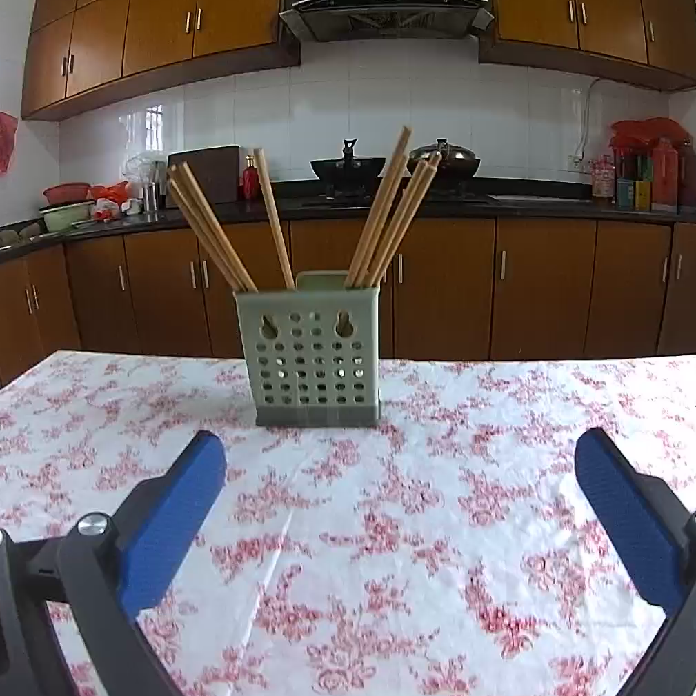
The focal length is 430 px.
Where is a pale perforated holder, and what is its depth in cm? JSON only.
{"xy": [312, 339], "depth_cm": 37.7}
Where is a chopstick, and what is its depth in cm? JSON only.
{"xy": [385, 196], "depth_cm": 30.6}
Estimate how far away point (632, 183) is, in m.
1.791
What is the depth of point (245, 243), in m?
1.498
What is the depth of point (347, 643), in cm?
18.7
